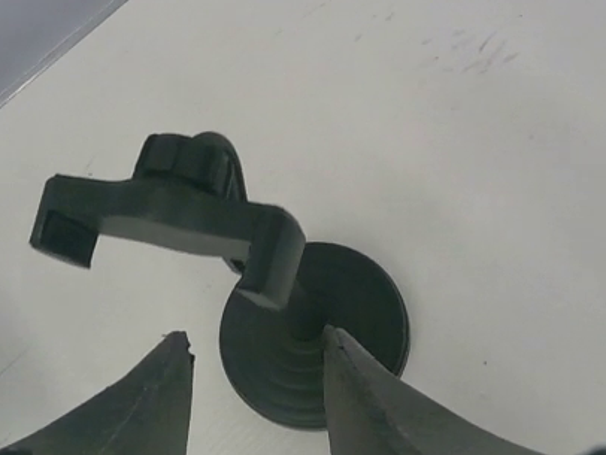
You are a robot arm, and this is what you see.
<question>From where this photo was taken, how far away is the spot at pixel (348, 20)? No need to be exact.</question>
<answer>45cm</answer>
<question>Say whether the spot at pixel (542, 312) is located less than 60cm from the camera that shot this. Yes or no?</question>
<answer>yes</answer>
<question>is the spot at pixel (21, 117) behind the spot at pixel (305, 154) depth-wise
Yes or no?</question>
<answer>yes</answer>
<question>Which lies at the greater depth: the spot at pixel (305, 121) or the spot at pixel (499, 223)?</question>
<answer>the spot at pixel (305, 121)</answer>
<question>distance from camera to the spot at pixel (345, 440)? No need to be exact.</question>
<answer>10cm</answer>
